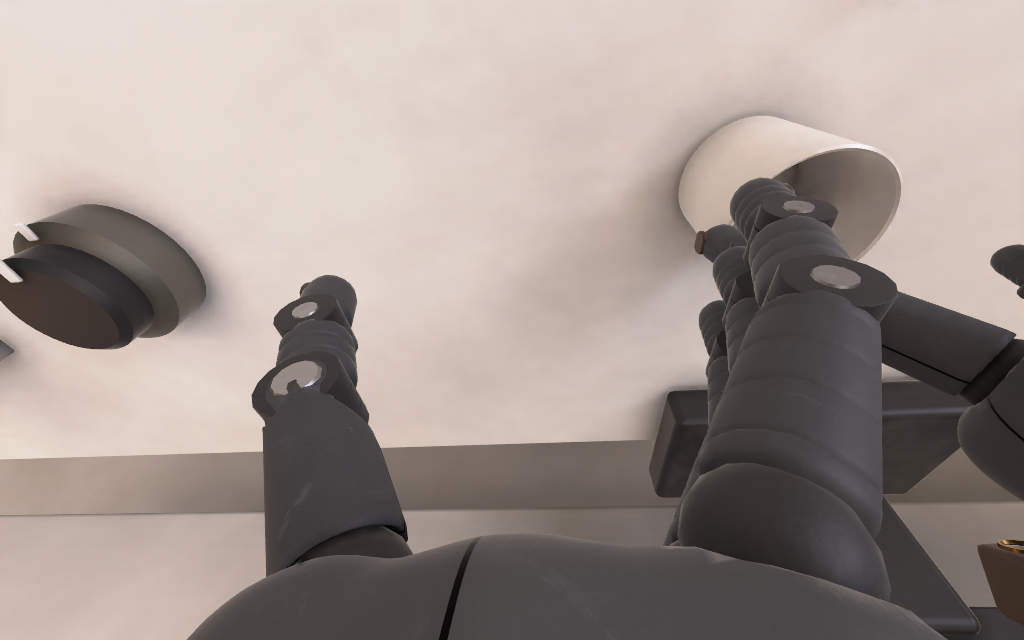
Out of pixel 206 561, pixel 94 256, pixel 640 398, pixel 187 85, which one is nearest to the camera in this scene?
pixel 187 85

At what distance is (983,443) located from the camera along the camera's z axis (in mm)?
103

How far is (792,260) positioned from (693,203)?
20.7cm

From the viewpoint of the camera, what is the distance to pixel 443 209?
30.0cm

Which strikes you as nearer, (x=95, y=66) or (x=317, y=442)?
(x=317, y=442)

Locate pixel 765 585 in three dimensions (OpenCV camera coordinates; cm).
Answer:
(2.2, 2.3, 3.1)

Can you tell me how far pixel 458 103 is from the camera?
0.25 metres

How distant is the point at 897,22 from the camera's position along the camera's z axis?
0.715ft

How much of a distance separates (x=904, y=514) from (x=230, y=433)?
1070 mm

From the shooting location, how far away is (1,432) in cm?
53.8

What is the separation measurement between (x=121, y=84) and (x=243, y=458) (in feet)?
4.47

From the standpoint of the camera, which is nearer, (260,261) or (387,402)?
(260,261)

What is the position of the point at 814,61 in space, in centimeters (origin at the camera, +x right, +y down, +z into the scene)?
(19.3, -16.5, 23.1)

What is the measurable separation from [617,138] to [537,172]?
62 millimetres

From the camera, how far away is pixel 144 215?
1.025ft

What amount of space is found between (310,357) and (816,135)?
0.26 meters

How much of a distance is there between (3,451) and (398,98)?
871mm

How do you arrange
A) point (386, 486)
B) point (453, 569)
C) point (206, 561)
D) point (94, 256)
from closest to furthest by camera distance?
1. point (453, 569)
2. point (386, 486)
3. point (94, 256)
4. point (206, 561)

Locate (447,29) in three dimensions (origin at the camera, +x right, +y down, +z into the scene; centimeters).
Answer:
(-4.0, -18.2, 22.7)

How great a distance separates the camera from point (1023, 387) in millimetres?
94

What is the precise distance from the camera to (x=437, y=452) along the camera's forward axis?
119.6 cm

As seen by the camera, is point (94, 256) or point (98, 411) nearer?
point (94, 256)

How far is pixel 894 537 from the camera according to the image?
34.0 centimetres
